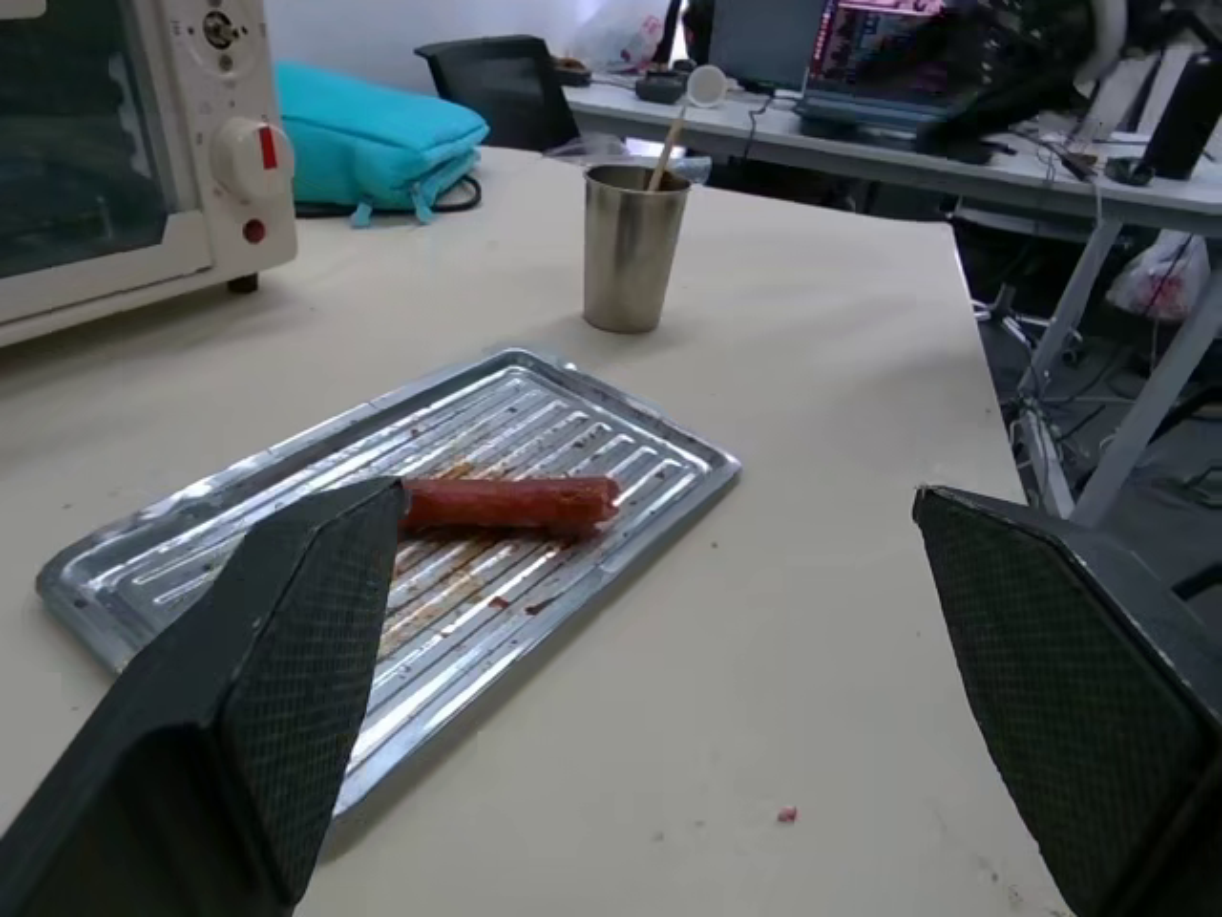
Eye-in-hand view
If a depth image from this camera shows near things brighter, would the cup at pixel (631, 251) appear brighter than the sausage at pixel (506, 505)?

no

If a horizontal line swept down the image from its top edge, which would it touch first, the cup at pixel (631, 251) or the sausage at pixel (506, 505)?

the cup

